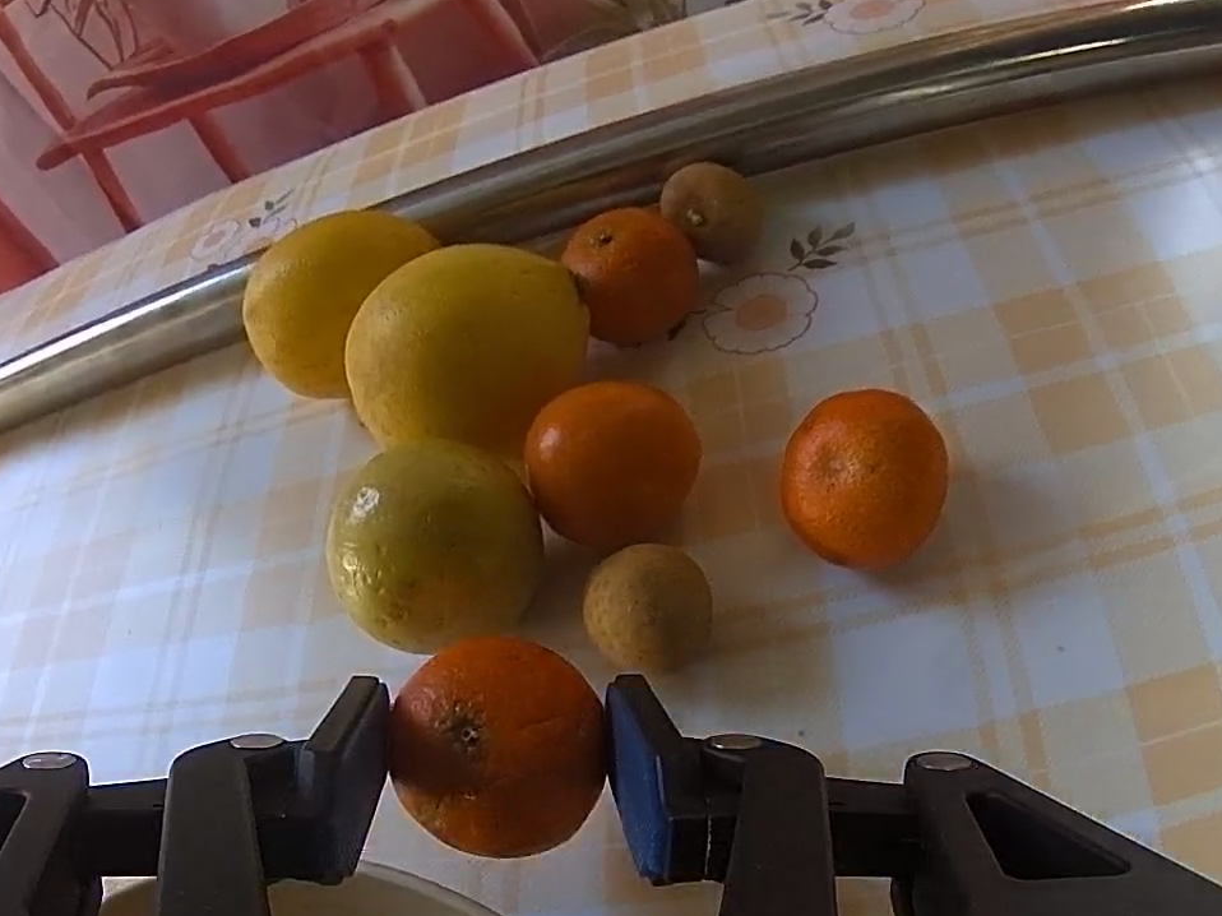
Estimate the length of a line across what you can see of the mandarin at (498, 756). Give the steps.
Actual size ≈ 3.1 cm
Edges: (498, 637), (498, 857)
Size in pixels = 857 - 637 = 220 px
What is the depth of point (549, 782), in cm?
12.1
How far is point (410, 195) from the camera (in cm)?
29.9
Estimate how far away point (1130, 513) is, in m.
0.166
